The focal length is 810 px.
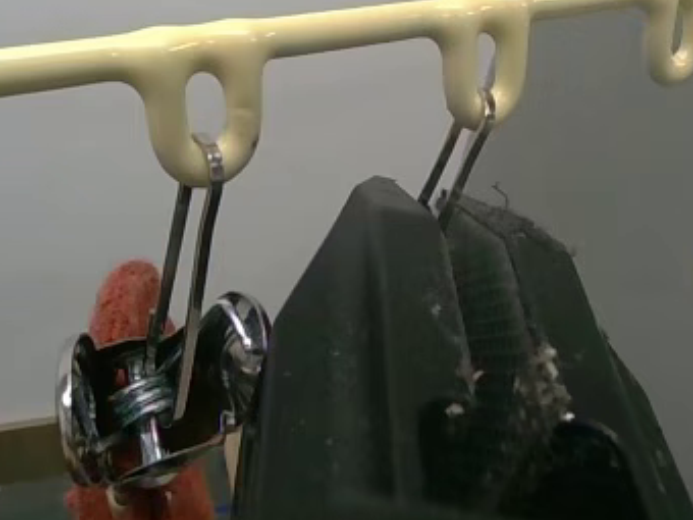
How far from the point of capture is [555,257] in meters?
0.08

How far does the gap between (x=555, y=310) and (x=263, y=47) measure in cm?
4.7

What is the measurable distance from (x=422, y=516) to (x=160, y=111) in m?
0.06

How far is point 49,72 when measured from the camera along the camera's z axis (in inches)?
3.45

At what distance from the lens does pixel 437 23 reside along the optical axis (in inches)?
4.04

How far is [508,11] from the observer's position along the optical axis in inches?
4.16

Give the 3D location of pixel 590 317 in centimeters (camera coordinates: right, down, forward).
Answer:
(2.3, 0.5, 7.5)

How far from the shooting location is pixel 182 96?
0.306 ft

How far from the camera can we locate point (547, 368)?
69 mm

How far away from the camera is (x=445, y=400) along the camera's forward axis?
0.07m

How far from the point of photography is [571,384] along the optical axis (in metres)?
0.07

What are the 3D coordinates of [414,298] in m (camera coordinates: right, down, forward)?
(0.006, 0.003, 0.072)

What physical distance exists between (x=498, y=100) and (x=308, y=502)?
7.0 cm
